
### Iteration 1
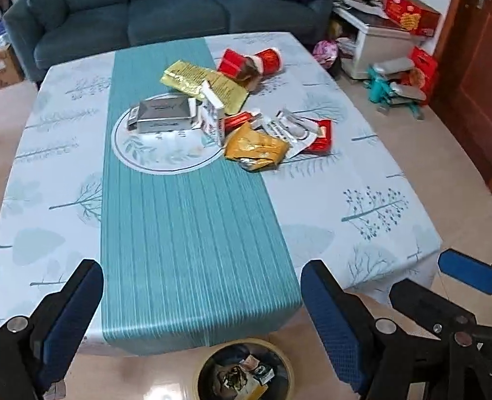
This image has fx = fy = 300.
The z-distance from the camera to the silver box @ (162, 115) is 18.1 in.
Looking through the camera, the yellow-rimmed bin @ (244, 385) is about 29.6 in away.
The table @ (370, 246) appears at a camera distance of 14.8 in.

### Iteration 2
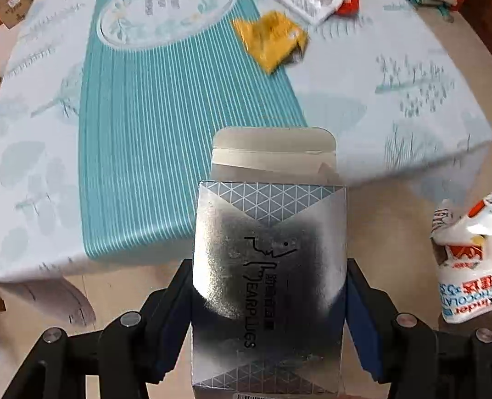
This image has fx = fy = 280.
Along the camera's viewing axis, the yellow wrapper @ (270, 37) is 10.2 in out.

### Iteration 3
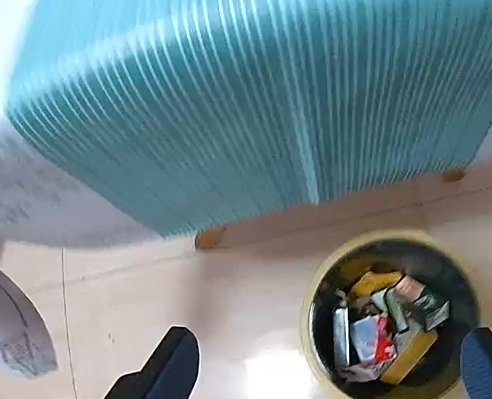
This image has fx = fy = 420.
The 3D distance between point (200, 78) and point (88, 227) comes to 6.0 in.
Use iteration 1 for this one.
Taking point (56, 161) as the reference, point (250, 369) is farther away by 13.7 in.

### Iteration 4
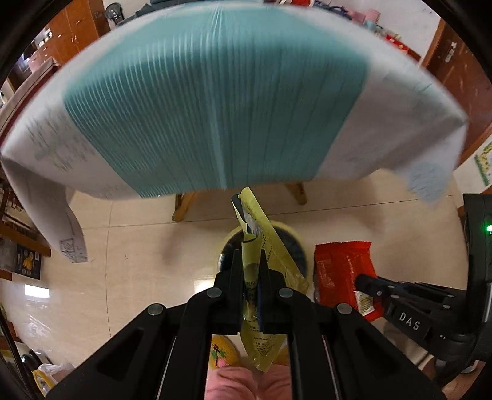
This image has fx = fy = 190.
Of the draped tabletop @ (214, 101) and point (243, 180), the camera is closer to the draped tabletop @ (214, 101).
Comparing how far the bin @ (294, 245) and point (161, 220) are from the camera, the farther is point (161, 220).
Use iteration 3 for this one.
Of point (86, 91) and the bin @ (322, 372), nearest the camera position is point (86, 91).
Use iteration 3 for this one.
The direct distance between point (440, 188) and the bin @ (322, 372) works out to 18.4 in.
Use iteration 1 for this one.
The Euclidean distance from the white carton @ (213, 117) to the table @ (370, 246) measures 11.2 in.
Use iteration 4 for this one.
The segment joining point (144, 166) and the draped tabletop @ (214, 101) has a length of 4.0 in.
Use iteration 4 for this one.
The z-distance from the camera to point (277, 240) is 5.5 in.
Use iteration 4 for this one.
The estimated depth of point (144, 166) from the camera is 6.6 in.
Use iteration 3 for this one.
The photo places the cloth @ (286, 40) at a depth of 5.6 in.
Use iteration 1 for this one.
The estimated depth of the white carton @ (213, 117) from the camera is 16.5 in.
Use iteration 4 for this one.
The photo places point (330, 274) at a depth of 6.3 in.
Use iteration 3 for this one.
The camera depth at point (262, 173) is 9.4 in.
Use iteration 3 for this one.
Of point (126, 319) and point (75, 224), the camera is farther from point (126, 319).
